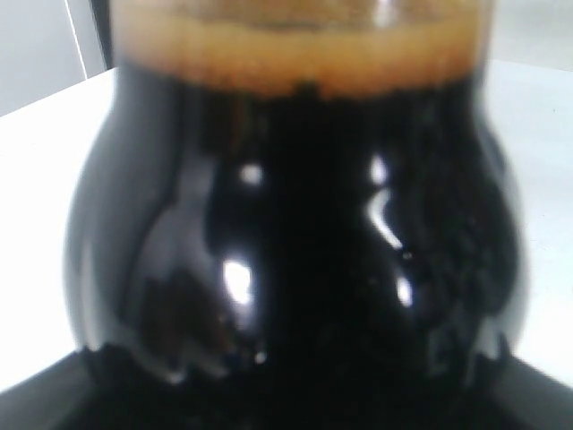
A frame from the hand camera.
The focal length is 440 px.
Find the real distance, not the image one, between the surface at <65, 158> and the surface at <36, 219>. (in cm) Roughly 7 cm
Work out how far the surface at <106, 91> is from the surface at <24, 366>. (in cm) Roughly 30 cm
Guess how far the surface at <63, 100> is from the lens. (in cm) Roughly 44 cm
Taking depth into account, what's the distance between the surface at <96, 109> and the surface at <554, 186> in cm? Roughly 41 cm
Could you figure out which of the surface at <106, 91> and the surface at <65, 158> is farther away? The surface at <106, 91>
